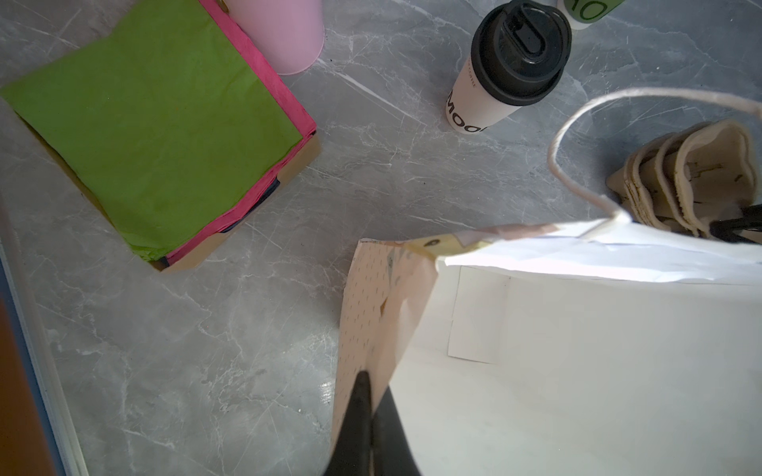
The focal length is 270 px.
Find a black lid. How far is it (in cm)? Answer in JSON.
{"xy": [522, 37], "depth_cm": 23.5}
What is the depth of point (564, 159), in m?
0.371
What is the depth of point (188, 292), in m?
0.316
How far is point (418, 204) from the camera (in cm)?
34.8
